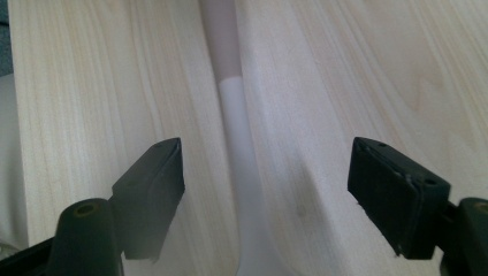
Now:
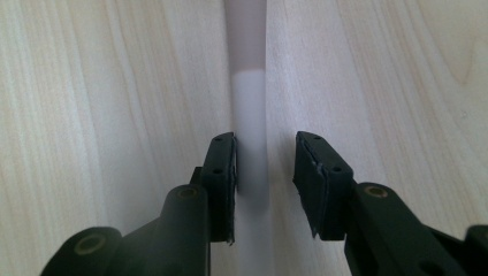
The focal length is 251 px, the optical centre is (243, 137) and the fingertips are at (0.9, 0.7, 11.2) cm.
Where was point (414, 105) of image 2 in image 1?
[380, 127]
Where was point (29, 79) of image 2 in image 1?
[77, 116]
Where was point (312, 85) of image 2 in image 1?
[298, 116]
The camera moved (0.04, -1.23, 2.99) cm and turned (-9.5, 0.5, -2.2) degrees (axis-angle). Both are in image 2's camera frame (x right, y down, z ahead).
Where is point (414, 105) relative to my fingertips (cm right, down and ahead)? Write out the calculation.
In image 1: (380, 127)
Lens distortion: small
With the camera's turn undone = (380, 127) rotated by (9.5, -0.5, 2.2) degrees = (381, 90)
Disparity in x = 381 − 414 = -33 px
Pixels from centre = 381 − 243 = 138 px
Depth = (focal length × move right − pixels from centre × move ahead) / disparity = (251 × 0.04 − 138 × 2.99) / (-33) = (10.04 − 412.62) / (-33) = -402.58 / (-33) = 12.2 cm
Right of the camera = (x − centre x) × depth / focal length = (414 − 243) × 12.2 / 251 = 8.3 cm
Down from the camera = (y − centre y) × depth / focal length = (105 − 137) × 12.2 / 251 = -1.6 cm
Offset = (right, down, depth) − fingertips = (8.3, -1.6, 12.2) − (0.9, 0.7, 11.2) = (7.4, -2.3, 1.0) cm
If I closed now, would that point be between the fingertips? no
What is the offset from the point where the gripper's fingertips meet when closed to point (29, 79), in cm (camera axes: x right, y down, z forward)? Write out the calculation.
In image 1: (77, 116)
Lens distortion: small
With the camera's turn undone = (77, 116) rotated by (9.5, -0.5, 2.2) degrees = (70, 66)
Disparity in x = 70 − 29 = 41 px
Pixels from centre = 70 − 243 = -173 px
Depth = (focal length × move right − pixels from centre × move ahead) / disparity = (251 × 0.04 − (-173) × 2.99) / 41 = (10.04 − (-517.27)) / 41 = 527.31 / 41 = 12.9 cm
Right of the camera = (x − centre x) × depth / focal length = (29 − 243) × 12.9 / 251 = -11.0 cm
Down from the camera = (y − centre y) × depth / focal length = (79 − 137) × 12.9 / 251 = -3.0 cm
Offset = (right, down, depth) − fingertips = (-11.0, -3.0, 12.9) − (0.9, 0.7, 11.2) = (-11.9, -3.7, 1.7) cm
If I closed now, would that point be between the fingertips? no
